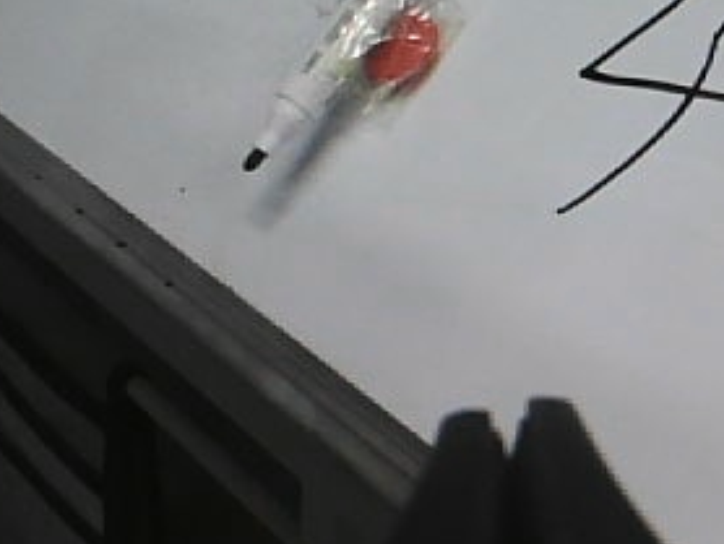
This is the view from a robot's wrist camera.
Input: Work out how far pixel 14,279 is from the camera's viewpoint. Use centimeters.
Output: Roughly 63.8 cm
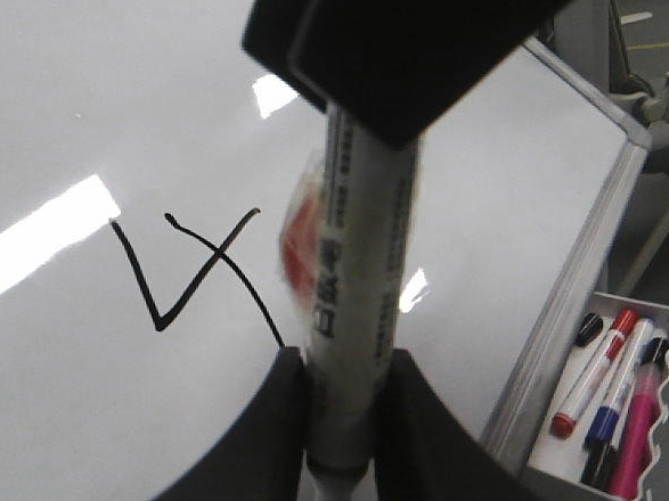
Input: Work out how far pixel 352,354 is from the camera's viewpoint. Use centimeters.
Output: Roughly 9.8 cm
